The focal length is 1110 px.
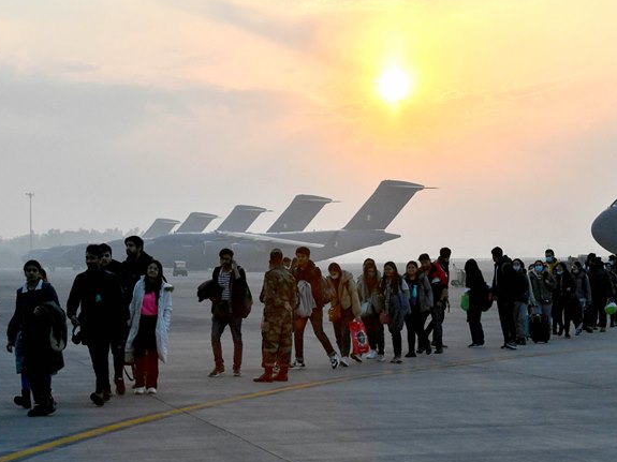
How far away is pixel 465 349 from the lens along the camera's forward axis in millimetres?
22590

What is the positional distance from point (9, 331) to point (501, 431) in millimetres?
6419

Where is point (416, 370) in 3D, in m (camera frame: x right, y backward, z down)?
(1.78, -18.29, 2.29)

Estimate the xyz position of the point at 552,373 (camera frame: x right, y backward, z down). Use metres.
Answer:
(3.83, -17.47, 2.24)

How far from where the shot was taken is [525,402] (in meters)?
13.8

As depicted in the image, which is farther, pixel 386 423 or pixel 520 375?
pixel 520 375

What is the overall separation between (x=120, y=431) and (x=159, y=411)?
5.36 ft

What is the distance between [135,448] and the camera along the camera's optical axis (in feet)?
34.5

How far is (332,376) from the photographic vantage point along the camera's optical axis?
57.1ft

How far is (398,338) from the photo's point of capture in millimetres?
19898

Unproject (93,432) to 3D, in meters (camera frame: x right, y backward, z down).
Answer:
(-2.22, -11.59, 2.09)

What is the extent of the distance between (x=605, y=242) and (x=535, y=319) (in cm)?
2750

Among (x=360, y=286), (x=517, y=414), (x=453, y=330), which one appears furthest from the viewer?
(x=453, y=330)

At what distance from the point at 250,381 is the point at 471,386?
3.33 metres

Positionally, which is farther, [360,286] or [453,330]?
[453,330]

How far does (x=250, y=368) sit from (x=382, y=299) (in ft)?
9.41

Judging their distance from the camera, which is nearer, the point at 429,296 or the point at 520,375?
the point at 520,375

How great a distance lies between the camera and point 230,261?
56.3 feet

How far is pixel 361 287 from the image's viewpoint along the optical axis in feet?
67.6

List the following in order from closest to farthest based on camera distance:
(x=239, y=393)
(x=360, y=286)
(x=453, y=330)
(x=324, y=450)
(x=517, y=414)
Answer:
(x=324, y=450) < (x=517, y=414) < (x=239, y=393) < (x=360, y=286) < (x=453, y=330)

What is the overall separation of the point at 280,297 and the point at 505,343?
7.41m

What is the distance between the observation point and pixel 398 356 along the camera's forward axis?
64.9 feet

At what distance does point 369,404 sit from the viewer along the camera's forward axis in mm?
13763
